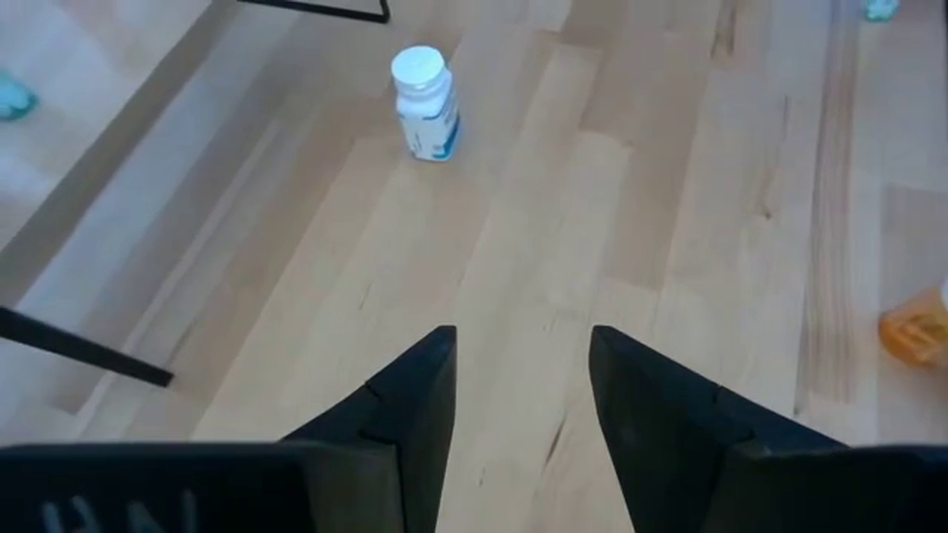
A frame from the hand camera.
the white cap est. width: 1.6 inches
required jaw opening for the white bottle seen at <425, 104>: 1.9 inches
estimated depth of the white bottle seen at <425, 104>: 14.2 inches
